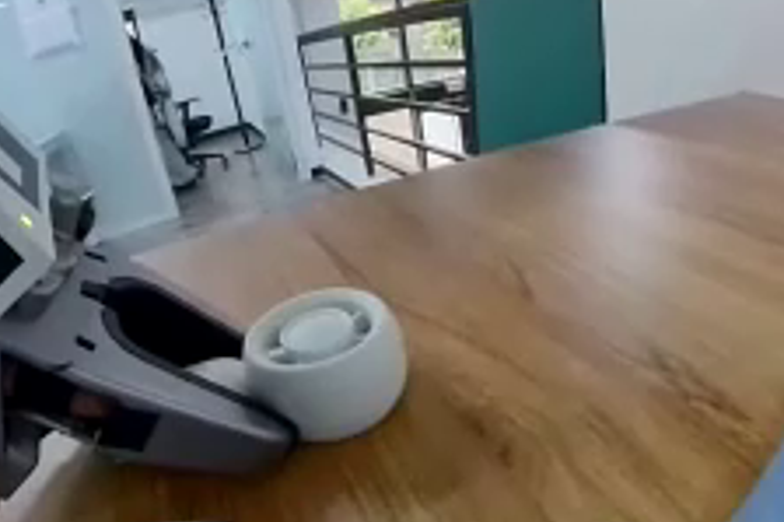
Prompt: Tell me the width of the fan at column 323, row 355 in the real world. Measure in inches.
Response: About 2.8 inches across.

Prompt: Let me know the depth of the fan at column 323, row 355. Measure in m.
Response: The depth is 0.218 meters.

